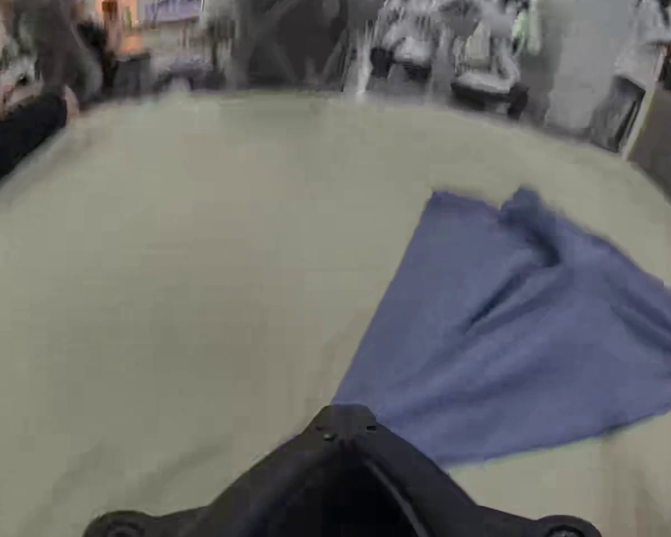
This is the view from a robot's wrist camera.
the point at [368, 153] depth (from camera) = 22 inches.
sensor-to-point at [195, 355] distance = 10 inches.
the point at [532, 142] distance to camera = 29 inches.
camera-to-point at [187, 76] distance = 48 inches.
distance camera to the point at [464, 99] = 98 inches.
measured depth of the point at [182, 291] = 12 inches.
